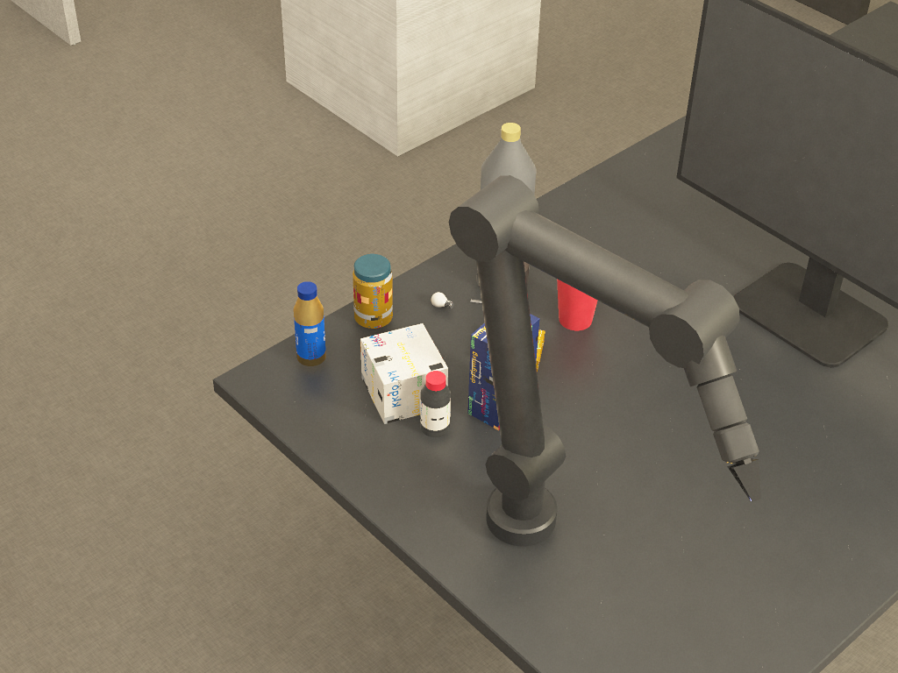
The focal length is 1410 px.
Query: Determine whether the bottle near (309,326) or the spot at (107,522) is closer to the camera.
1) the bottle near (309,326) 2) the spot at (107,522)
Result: 1
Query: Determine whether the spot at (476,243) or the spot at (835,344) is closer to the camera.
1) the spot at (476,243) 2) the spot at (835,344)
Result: 1
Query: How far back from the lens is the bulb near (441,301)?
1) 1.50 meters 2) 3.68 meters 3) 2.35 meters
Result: 3
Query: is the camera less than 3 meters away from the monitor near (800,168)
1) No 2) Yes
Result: 2
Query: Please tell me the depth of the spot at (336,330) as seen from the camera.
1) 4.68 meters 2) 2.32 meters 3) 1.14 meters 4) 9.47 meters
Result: 2
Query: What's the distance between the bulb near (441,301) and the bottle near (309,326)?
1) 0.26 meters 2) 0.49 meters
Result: 1
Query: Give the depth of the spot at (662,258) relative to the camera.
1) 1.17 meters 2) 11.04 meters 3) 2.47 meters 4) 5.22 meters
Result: 3
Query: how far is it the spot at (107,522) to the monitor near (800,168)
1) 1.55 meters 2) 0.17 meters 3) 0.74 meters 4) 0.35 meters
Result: 1
